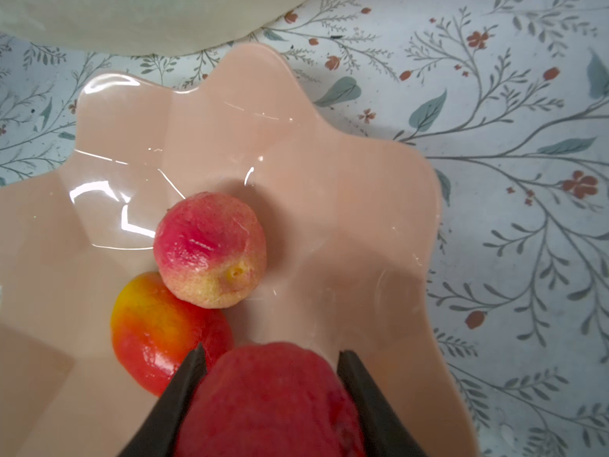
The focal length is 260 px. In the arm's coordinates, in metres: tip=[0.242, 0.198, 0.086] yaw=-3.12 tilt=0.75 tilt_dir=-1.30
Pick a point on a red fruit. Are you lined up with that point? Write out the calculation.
Red fruit: at (266, 394)
Going straight down, the gripper lands at: (274, 367)
Gap right in the picture ≈ 0.005 m (as if seen from straight overhead; perspective puts the point's pixel left of the landing spot)
Gap up in the picture ≈ 0.003 m
Picture right, in the arm's axes = (cos(yaw), sin(yaw)) = (cos(-3.12), sin(-3.12)) = (-1.000, -0.022)
Picture up, in the arm's axes = (-sin(yaw), cos(yaw)) = (0.022, -1.000)
Move = gap right × picture right + gap up × picture up = 0.005 × (-1.000, -0.022) + 0.003 × (0.022, -1.000) = (-0.005, -0.003) m
Target = tip + move = (0.242, 0.198) + (-0.005, -0.003) = (0.237, 0.195) m
Distance to move = √((-0.005)² + (-0.003)²) = 0.006 m
Lined up (within 0.02 m)? 0.006 < 0.02, so yes
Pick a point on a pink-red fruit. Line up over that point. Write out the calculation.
Pink-red fruit: at (210, 249)
Going straight down, the gripper lands at: (274, 367)
Gap right in the picture ≈ -0.035 m
Gap up in the picture ≈ 0.044 m
Picture right, in the arm's axes = (cos(yaw), sin(yaw)) = (cos(-3.12), sin(-3.12)) = (-1.000, -0.022)
Picture up, in the arm's axes = (-sin(yaw), cos(yaw)) = (0.022, -1.000)
Move = gap right × picture right + gap up × picture up = -0.035 × (-1.000, -0.022) + 0.044 × (0.022, -1.000) = (0.036, -0.043) m
Target = tip + move = (0.242, 0.198) + (0.036, -0.043) = (0.278, 0.155) m
Distance to move = √(0.036² + (-0.043)²) = 0.056 m
Lined up before moving (within 0.02 m)? 0.056 ≥ 0.02, so no
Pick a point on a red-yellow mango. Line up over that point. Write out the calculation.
Red-yellow mango: at (161, 330)
Going straight down, the gripper lands at: (274, 367)
Gap right in the picture ≈ -0.067 m
Gap up in the picture ≈ 0.006 m
Picture right, in the arm's axes = (cos(yaw), sin(yaw)) = (cos(-3.12), sin(-3.12)) = (-1.000, -0.022)
Picture up, in the arm's axes = (-sin(yaw), cos(yaw)) = (0.022, -1.000)
Move = gap right × picture right + gap up × picture up = -0.067 × (-1.000, -0.022) + 0.006 × (0.022, -1.000) = (0.067, -0.005) m
Target = tip + move = (0.242, 0.198) + (0.067, -0.005) = (0.309, 0.193) m
Distance to move = √(0.067² + (-0.005)²) = 0.067 m
Lined up before moving (within 0.02 m)? 0.067 ≥ 0.02, so no
